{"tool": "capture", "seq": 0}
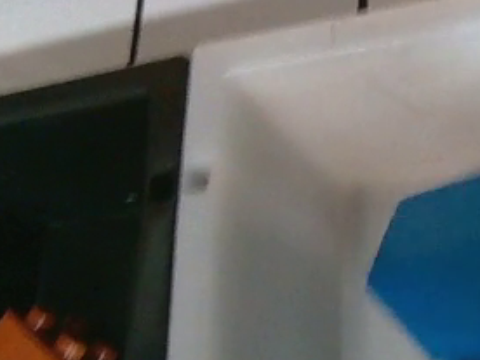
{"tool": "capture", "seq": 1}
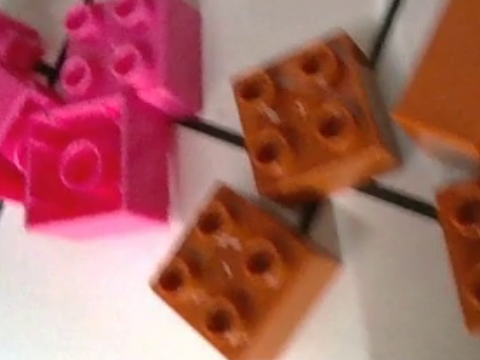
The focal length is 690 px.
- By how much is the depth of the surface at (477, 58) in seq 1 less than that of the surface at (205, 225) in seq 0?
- 22 millimeters
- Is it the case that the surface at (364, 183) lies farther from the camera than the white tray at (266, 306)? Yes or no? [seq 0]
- yes
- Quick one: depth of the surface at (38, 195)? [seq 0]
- 245 millimeters
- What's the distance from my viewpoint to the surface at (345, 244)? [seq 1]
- 169 millimeters
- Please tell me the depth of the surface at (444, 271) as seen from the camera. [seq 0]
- 153 millimeters
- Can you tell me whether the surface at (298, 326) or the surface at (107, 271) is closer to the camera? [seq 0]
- the surface at (298, 326)
